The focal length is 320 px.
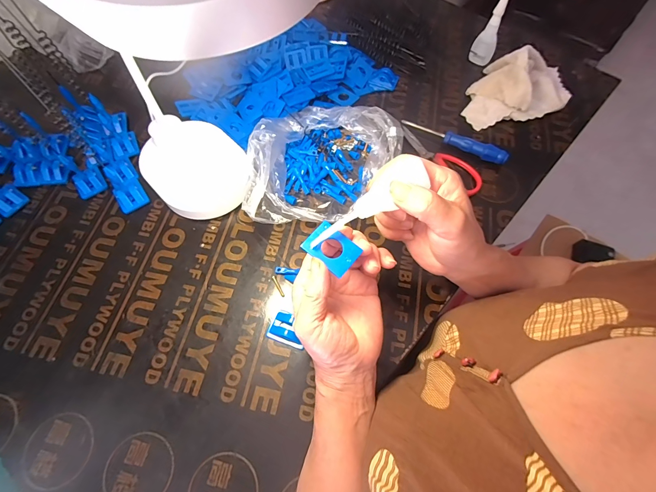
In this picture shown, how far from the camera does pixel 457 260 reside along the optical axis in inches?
10.83

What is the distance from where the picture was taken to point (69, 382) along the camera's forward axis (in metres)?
0.332

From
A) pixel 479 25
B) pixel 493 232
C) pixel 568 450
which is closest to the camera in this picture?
pixel 568 450

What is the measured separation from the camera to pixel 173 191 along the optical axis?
40.5 centimetres

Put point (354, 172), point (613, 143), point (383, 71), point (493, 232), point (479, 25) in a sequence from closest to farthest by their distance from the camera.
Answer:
point (493, 232), point (354, 172), point (383, 71), point (479, 25), point (613, 143)

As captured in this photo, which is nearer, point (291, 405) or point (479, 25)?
point (291, 405)

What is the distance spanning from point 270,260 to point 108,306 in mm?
190

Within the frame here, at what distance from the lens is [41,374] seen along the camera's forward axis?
0.334 m

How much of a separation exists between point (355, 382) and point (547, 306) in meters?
0.169

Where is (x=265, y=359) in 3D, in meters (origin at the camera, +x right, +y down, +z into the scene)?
(-0.066, 0.121, 0.340)

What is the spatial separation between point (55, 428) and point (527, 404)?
0.413 meters

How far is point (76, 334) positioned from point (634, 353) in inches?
19.10

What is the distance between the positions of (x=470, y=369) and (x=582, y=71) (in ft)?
1.799

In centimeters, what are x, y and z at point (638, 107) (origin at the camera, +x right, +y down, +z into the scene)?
(148.6, -66.3, 153.3)

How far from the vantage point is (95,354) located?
13.50 inches

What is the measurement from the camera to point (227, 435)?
1.017ft

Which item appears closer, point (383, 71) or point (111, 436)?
point (111, 436)

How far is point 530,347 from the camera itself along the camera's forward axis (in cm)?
22.8

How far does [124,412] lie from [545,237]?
87.2 cm

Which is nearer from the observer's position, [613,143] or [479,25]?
[479,25]

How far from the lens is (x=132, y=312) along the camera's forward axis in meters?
0.363

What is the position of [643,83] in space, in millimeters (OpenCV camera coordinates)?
(1513, -781, 1537)

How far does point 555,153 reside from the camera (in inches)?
17.83
